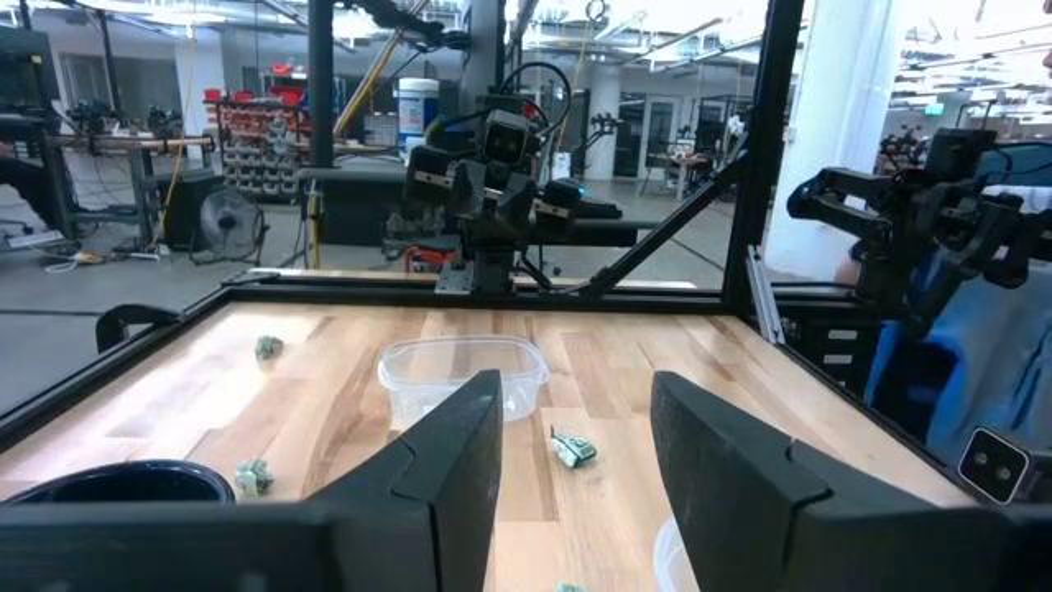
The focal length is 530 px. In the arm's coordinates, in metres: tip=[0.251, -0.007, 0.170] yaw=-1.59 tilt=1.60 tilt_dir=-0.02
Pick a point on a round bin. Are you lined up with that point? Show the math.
Round bin: at (140, 479)
Going straight down, the gripper lands: below the picture
Offset right in the picture ≈ -0.200 m
Offset up in the picture ≈ 0.128 m
Picture right, in the arm's axes = (cos(yaw), sin(yaw)) = (cos(-1.59), sin(-1.59)) = (-0.019, -1.000)
Picture up, in the arm's axes = (-sin(yaw), cos(yaw)) = (1.000, -0.019)
Move = offset right · picture right + offset up · picture up = -0.200 · (-0.019, -1.000) + 0.128 · (1.000, -0.019) = (0.132, 0.198) m
New position = tip + move = (0.251, -0.007) + (0.132, 0.198) = (0.383, 0.191) m
Length of the move = √(0.132² + 0.198²) = 0.238 m
Lined up (within 0.02 m)? 0.238 ≥ 0.02, so no
